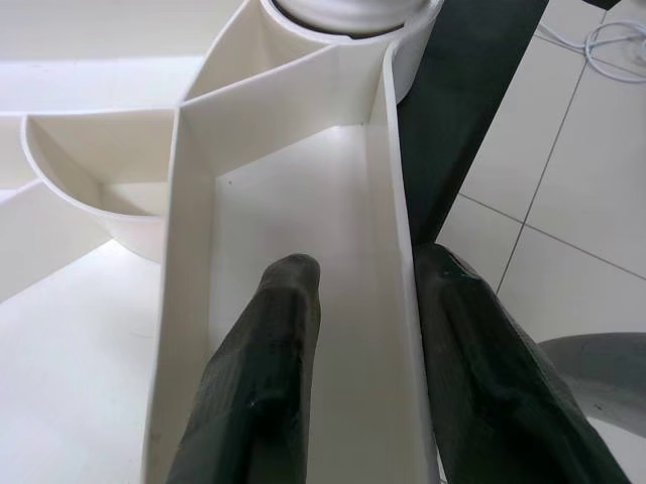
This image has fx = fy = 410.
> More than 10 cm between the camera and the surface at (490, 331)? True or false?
false
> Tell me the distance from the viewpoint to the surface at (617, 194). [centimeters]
Around 92.1 cm.
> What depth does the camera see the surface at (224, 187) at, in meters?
Its depth is about 0.171 m.
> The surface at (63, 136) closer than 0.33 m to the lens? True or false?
true
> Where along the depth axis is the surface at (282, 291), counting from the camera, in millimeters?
Approximately 75 mm.
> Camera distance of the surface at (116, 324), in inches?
Depth: 5.9 in.
